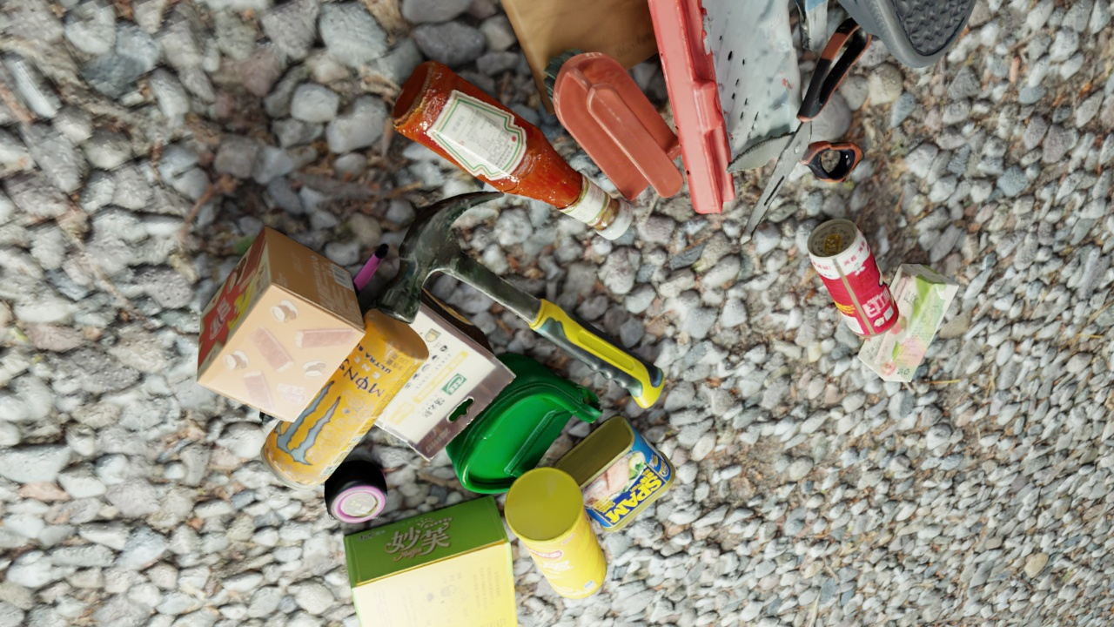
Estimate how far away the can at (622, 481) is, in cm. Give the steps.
Opposite edges: (587, 513), (660, 452)
Real size across the line of sight ≈ 9.9 cm
Size in pixels = √((660 − 587)² + (513 − 452)²) = 95 px
Focal length ≈ 800 px
Distance = focal length × real size / size in pixels = 800 × 9.9 / 95 = 83.4 cm
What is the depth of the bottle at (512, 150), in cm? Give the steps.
Opposite edges: (403, 84), (625, 232)
Real size across the line of sight ≈ 20.2 cm
Size in pixels = √((625 − 403)² + (232 − 84)²) = 267 px
Distance = focal length × real size / size in pixels = 800 × 20.2 / 267 = 60.5 cm
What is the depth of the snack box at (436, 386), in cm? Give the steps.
Opposite edges: (470, 323), (394, 437)
Real size across the line of sight ≈ 11.7 cm
Size in pixels = √((470 − 394)² + (437 − 323)²) = 137 px
Distance = focal length × real size / size in pixels = 800 × 11.7 / 137 = 68.3 cm
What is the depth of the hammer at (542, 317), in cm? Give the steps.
Opposite edges: (388, 284), (663, 384)
Real size across the line of sight ≈ 25.4 cm
Size in pixels = √((663 − 388)² + (384 − 284)²) = 293 px
Distance = focal length × real size / size in pixels = 800 × 25.4 / 293 = 69.4 cm
